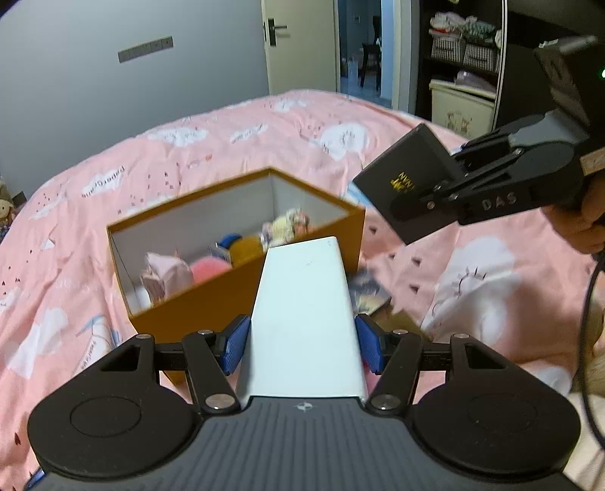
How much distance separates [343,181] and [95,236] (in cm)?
53.5

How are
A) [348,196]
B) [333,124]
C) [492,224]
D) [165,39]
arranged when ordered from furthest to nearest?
1. [165,39]
2. [333,124]
3. [348,196]
4. [492,224]

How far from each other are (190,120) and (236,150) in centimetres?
57.2

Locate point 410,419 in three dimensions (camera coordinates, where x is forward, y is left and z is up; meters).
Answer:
(0.054, -0.025, -0.039)

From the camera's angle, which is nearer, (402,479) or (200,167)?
(402,479)

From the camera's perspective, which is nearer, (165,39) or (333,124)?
(333,124)

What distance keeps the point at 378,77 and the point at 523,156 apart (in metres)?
4.889

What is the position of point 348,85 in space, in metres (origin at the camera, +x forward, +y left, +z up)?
(4.384, -0.804, 3.016)

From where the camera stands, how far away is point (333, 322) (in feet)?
0.420

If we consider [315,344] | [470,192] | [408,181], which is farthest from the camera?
[408,181]

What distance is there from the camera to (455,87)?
166.5cm

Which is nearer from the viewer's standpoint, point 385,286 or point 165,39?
point 385,286

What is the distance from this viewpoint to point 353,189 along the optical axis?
0.497 m

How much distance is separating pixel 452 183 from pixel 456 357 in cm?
12.9

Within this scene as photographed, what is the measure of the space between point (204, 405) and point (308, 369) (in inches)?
2.13

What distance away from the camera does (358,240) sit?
1.233ft

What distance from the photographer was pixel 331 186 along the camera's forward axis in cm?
52.8

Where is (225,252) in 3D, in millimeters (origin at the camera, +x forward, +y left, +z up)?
(378, 108, 1)

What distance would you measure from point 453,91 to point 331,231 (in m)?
2.153

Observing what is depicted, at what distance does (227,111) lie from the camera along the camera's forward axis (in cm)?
127.2

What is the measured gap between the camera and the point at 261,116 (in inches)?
42.38

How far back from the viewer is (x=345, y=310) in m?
0.133

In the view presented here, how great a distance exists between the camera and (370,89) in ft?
13.483
